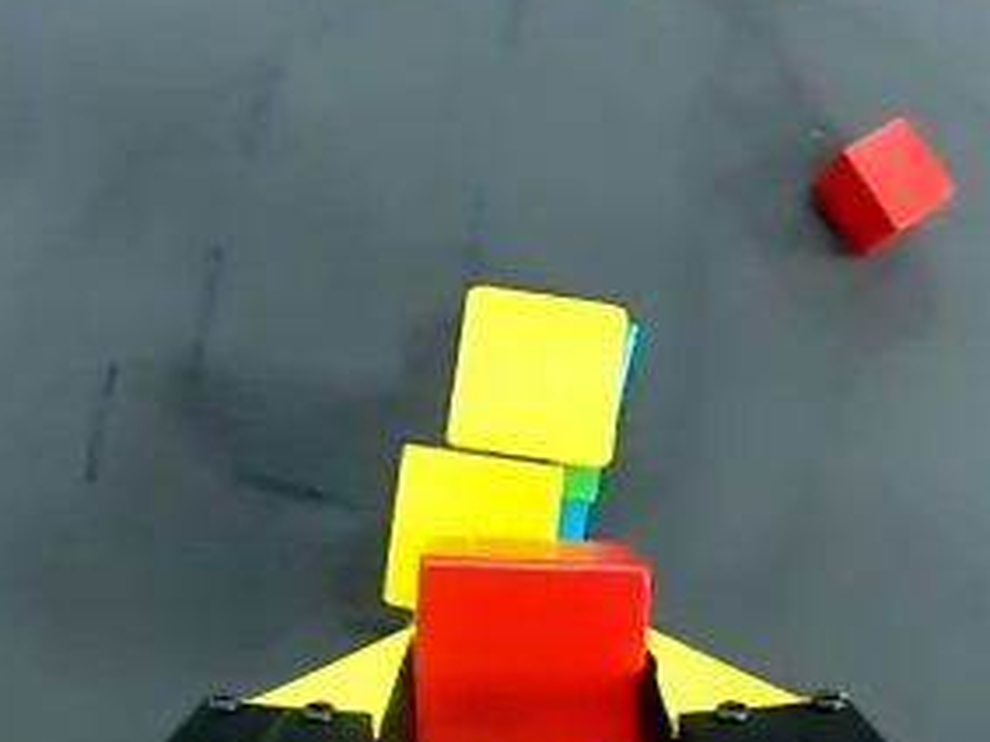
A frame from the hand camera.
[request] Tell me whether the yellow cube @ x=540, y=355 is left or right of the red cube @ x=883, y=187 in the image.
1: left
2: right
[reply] 1
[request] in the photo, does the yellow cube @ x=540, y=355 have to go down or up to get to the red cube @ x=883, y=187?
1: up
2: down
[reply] 1
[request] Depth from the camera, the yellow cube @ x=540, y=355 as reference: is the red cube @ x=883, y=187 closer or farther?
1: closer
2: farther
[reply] 2
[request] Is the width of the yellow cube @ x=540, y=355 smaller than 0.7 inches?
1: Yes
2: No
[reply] 2
